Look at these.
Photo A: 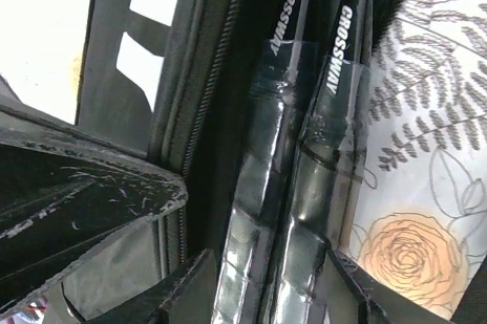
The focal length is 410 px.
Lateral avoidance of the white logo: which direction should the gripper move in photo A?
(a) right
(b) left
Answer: b
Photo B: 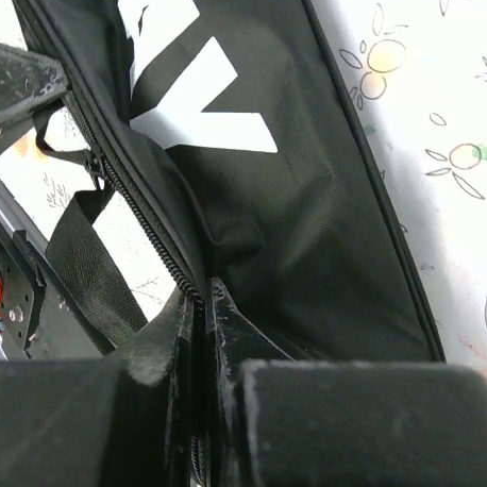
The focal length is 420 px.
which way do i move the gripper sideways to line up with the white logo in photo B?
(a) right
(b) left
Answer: b
